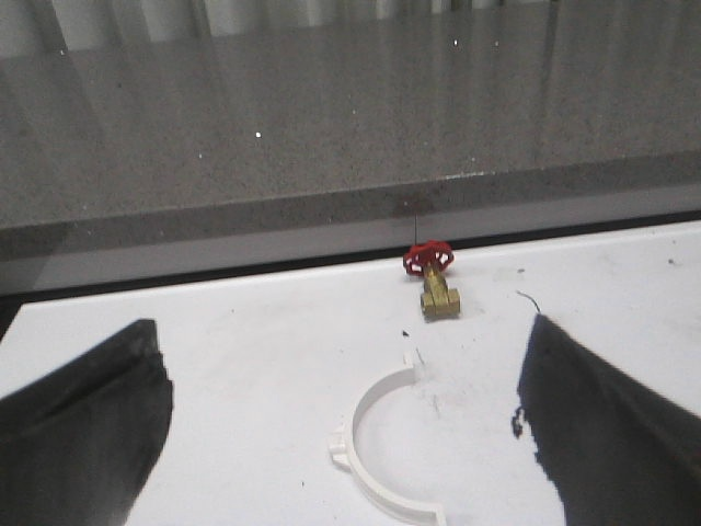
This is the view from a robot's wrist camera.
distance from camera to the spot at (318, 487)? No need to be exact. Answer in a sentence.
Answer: It's roughly 380 mm from the lens.
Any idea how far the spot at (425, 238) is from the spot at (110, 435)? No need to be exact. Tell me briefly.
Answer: Estimated: 507 mm.
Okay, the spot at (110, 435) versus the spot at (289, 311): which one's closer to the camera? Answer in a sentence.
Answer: The spot at (110, 435) is the nearer one.
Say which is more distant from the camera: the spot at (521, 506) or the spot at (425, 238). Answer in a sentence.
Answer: The spot at (425, 238) is farther.
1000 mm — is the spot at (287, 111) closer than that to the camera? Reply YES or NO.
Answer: YES
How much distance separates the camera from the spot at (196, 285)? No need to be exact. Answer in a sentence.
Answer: The spot at (196, 285) sits about 570 mm away.
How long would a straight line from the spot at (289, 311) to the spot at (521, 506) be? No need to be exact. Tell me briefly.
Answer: ~264 mm
